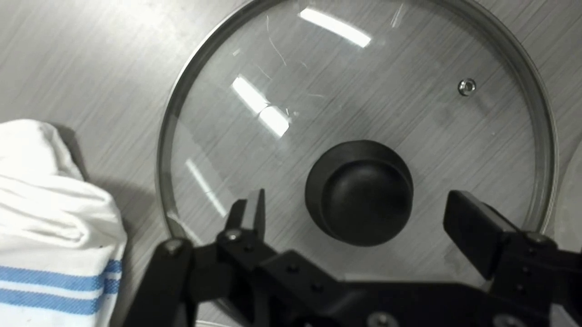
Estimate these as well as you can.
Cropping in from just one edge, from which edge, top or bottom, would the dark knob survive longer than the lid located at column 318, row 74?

top

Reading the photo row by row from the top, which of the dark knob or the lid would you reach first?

the lid

